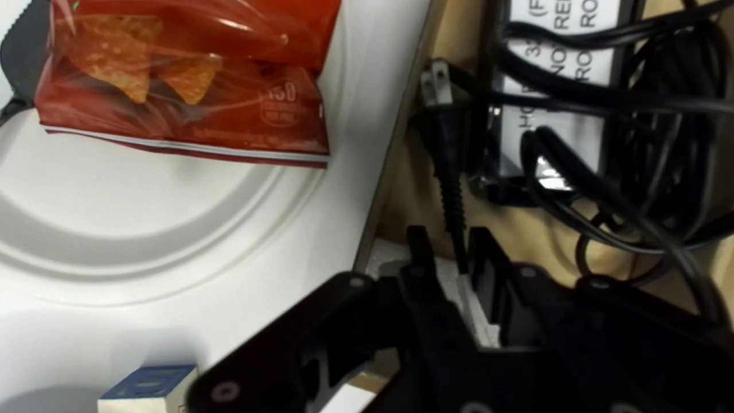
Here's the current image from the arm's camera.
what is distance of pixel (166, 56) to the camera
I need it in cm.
14.8 centimetres

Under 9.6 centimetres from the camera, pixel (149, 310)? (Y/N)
N

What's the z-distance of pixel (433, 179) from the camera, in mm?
192 millimetres

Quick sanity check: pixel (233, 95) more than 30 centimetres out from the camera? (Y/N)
N

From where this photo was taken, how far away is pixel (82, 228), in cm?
20.0 centimetres

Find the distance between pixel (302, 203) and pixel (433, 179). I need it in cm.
6.0 centimetres

